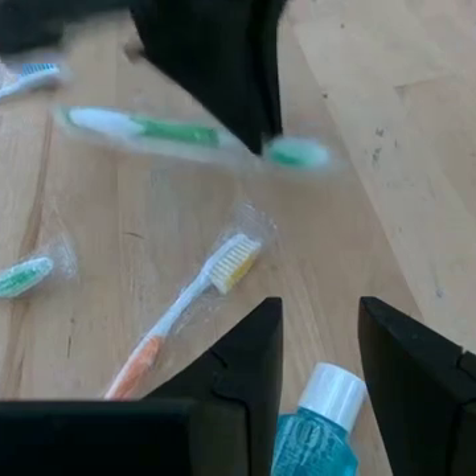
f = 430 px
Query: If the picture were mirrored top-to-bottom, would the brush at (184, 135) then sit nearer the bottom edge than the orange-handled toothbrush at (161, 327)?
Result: Yes
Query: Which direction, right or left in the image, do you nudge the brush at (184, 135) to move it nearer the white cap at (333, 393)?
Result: Right
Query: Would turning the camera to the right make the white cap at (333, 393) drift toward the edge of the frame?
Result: No
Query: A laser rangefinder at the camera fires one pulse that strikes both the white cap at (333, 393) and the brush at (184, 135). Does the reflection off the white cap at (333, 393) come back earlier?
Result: Yes
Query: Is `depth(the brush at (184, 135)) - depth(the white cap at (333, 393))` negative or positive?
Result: Positive
